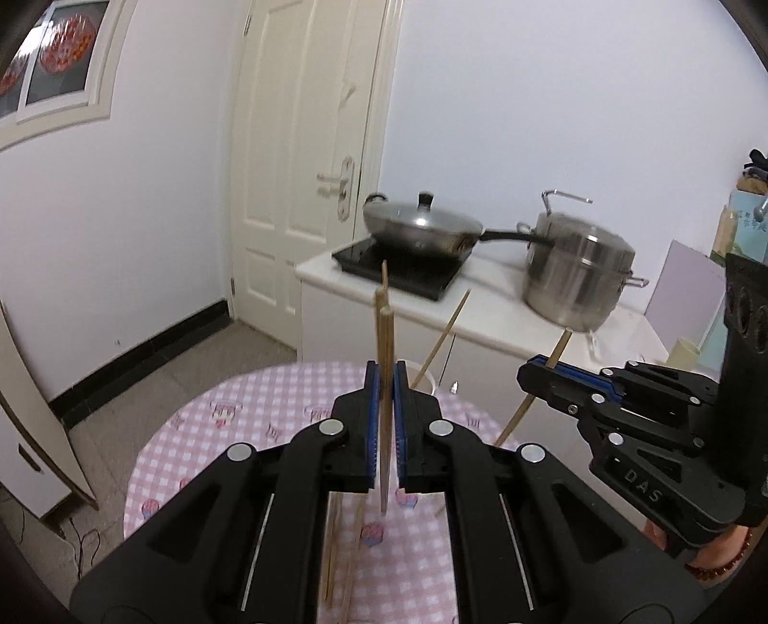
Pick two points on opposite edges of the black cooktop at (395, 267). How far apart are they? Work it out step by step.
Physical span ≈ 28.1 cm
Edge pixels: (334, 253), (452, 281)
Span in pixels = sqrt((452 - 334)^2 + (281 - 253)^2) = 121 px
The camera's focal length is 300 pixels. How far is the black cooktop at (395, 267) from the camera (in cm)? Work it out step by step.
Distance = focal length * physical span / span in pixels = 300 * 28.1 / 121 = 69.7 cm
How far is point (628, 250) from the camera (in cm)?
50.3
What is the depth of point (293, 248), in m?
1.324
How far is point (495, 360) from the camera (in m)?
0.549
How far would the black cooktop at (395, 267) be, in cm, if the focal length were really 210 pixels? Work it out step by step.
Distance = focal length * physical span / span in pixels = 210 * 28.1 / 121 = 48.8 cm
